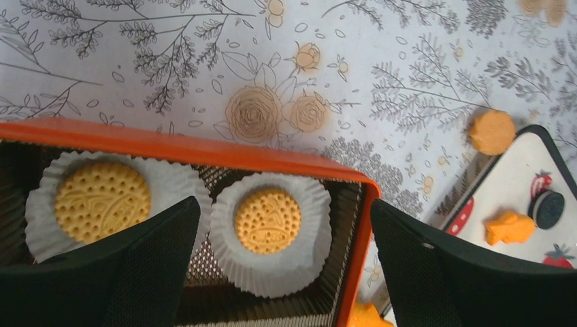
(1) to reach the strawberry-print tray located at column 527, row 172 do the jaws go right? (yes/no)
Solution: yes
(2) Distance the end effector must still advance to come level with the golden cookie located at column 103, row 197? Measure in m.
Solution: 0.010 m
(3) Along the approach vector, what's the offset from the TCP to the strawberry-print tray located at column 527, row 172? Measure in m.
Solution: 0.119 m
(4) how far is the white paper cup located at column 273, row 275 away from the gripper tips
Measure in m.
Solution: 0.091 m
(5) The golden cookie located at column 103, row 197, left or right of the fingertips, and how much? Measure in m.
Solution: left 0.103 m
